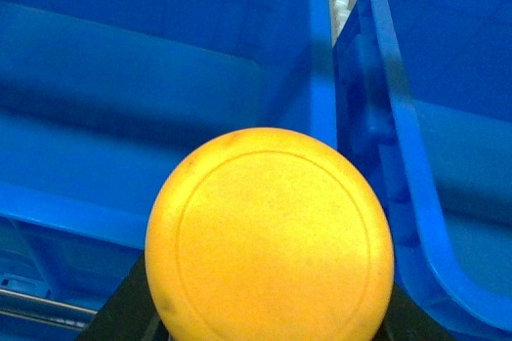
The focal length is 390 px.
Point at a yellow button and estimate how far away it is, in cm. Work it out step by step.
Position in the image: (270, 236)
Endpoints: (146, 236), (390, 236)
Apparent size = 390 - 146 = 244 px
True size ≈ 4.1 cm
Distance = focal length * true size / apparent size = 390 * 4.1 / 244 = 6.6 cm
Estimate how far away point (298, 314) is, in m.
0.061
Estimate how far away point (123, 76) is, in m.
0.432
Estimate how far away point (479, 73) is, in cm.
43.9
